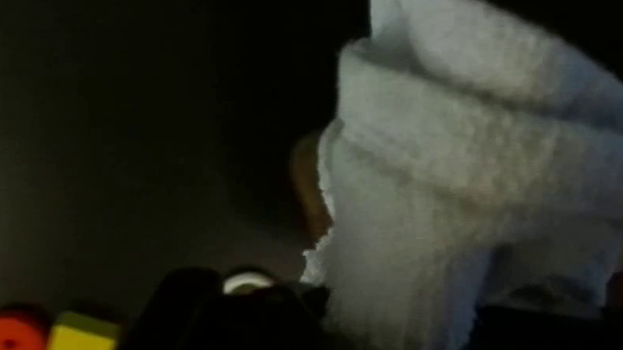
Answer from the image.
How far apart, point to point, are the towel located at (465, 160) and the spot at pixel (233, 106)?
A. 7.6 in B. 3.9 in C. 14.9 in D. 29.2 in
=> A. 7.6 in
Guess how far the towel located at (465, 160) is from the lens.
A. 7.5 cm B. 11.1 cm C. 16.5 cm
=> B. 11.1 cm
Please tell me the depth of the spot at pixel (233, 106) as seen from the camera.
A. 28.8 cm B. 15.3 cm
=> A. 28.8 cm
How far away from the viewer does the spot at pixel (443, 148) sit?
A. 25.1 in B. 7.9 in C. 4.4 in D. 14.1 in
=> C. 4.4 in
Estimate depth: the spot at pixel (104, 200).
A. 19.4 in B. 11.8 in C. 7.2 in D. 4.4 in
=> B. 11.8 in
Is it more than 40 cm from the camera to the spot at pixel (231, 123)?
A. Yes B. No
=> B. No
